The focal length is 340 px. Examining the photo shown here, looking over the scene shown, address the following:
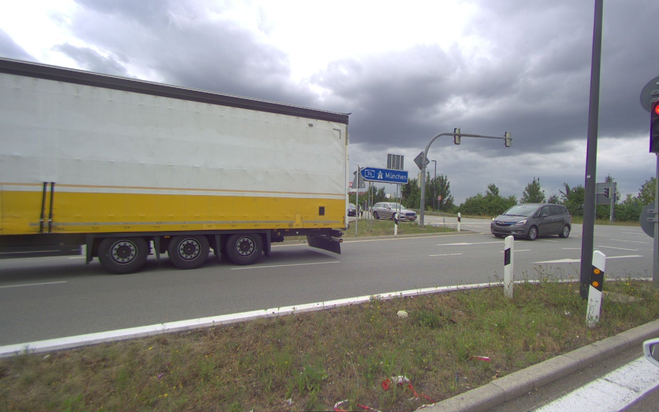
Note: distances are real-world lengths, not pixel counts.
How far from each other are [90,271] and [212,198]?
2.90 metres

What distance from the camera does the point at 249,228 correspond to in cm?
852

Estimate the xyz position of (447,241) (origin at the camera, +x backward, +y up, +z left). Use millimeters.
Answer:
(-13319, -1265, -4557)

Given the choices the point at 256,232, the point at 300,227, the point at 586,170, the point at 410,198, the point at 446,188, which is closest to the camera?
the point at 586,170

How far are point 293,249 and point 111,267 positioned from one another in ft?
16.3

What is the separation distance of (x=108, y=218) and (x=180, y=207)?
1.39 meters

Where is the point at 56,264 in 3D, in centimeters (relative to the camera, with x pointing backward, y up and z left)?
(-818, -130, 665)

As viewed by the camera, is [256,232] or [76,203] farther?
[256,232]

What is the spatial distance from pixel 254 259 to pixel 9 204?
16.2 ft

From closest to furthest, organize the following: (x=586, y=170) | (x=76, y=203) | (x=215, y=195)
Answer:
(x=586, y=170) → (x=76, y=203) → (x=215, y=195)

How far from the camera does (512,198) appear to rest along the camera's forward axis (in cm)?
4463

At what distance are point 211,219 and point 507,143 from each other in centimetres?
2308

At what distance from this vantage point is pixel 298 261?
28.7 feet

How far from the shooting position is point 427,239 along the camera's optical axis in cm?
1388

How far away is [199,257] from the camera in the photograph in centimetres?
879

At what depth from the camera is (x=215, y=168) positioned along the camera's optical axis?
26.4 ft

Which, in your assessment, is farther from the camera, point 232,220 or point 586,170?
point 232,220

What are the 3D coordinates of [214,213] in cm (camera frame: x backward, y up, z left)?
(-805, -10, 281)

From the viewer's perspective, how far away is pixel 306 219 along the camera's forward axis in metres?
9.20

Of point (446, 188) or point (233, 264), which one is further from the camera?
point (446, 188)

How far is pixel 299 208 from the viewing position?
9105 millimetres

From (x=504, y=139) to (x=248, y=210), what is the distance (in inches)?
874

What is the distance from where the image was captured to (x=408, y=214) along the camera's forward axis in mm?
27213
